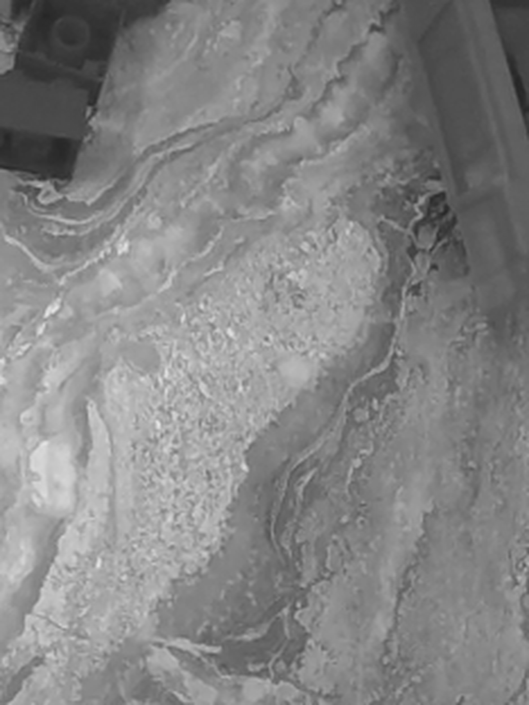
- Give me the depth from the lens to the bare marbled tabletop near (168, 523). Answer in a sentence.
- In camera coordinates, the bare marbled tabletop near (168, 523) has a depth of 0.292 metres.
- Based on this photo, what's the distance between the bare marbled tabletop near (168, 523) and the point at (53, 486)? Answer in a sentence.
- The segment joining the bare marbled tabletop near (168, 523) and the point at (53, 486) has a length of 0.040 metres.
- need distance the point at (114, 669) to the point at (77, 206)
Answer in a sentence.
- The vector from the point at (114, 669) to the point at (77, 206) has a length of 0.154 metres.
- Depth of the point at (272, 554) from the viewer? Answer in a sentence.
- The distance between the camera and the point at (272, 554) comes out to 0.301 metres.
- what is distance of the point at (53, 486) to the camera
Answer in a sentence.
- The distance between the camera and the point at (53, 486) comes out to 0.282 metres.
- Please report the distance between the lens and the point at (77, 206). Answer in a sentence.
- The z-distance from the camera to the point at (77, 206) is 0.305 metres.
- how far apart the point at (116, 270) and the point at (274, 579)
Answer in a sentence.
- distance from the point at (116, 270) to the point at (274, 579) is roughly 0.118 metres
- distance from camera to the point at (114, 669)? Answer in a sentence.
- The camera sees the point at (114, 669) at a depth of 0.276 metres.
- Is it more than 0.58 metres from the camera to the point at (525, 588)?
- No.
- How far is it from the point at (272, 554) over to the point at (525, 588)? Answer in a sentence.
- The point at (272, 554) and the point at (525, 588) sit about 0.096 metres from each other.
